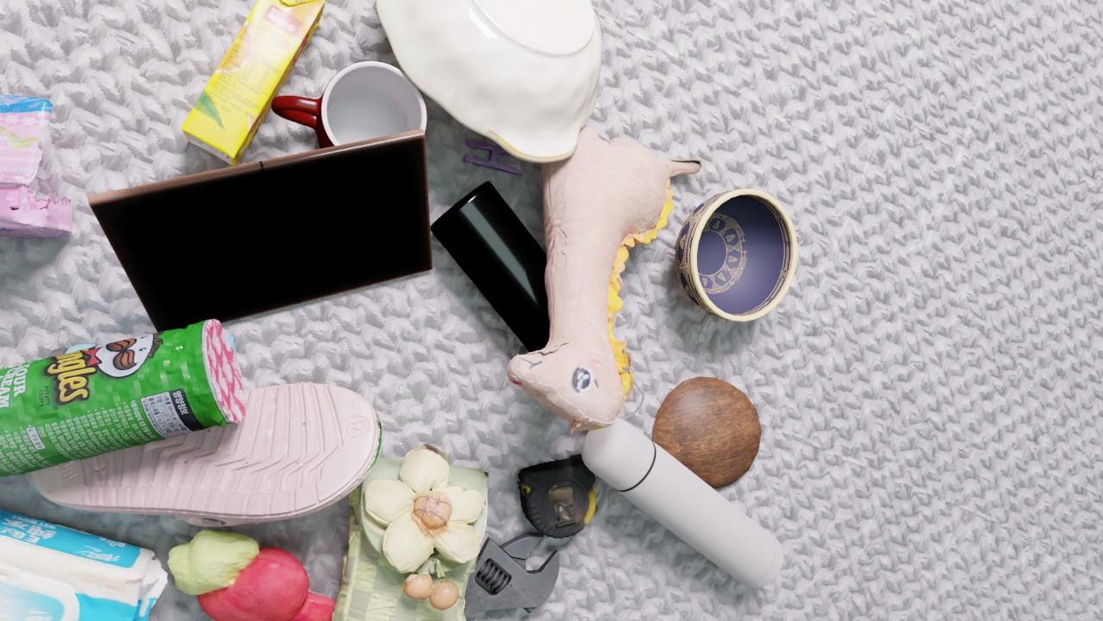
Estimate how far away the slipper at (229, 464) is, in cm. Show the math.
Edges: (39, 493), (381, 425)
Actual size across the line of sight ≈ 25.0 cm
Size in the image = √((381 - 39)² + (493 - 425)²) = 349 px
Focal length ≈ 790 px
Depth = focal length · actual size / size in the image = 790 · 25.0 / 349 = 56.6 cm
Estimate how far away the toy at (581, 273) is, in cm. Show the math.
Edges: (630, 139), (544, 405)
Actual size across the line of sight ≈ 21.9 cm
Size in the image = √((630 - 544)² + (405 - 139)²) = 280 px
Depth = focal length · actual size / size in the image = 790 · 21.9 / 280 = 61.8 cm
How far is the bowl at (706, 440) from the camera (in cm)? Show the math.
Edges: (667, 394), (753, 461)
Actual size across the line of sight ≈ 10.0 cm
Size in the image = √((753 - 667)² + (461 - 394)²) = 109 px
Depth = focal length · actual size / size in the image = 790 · 10.0 / 109 = 72.5 cm
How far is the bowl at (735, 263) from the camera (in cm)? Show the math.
Edges: (735, 189), (735, 321)
Actual size across the line of sight ≈ 11.6 cm
Size in the image = 321 - 189 = 132 px
Depth = focal length · actual size / size in the image = 790 · 11.6 / 132 = 69.4 cm
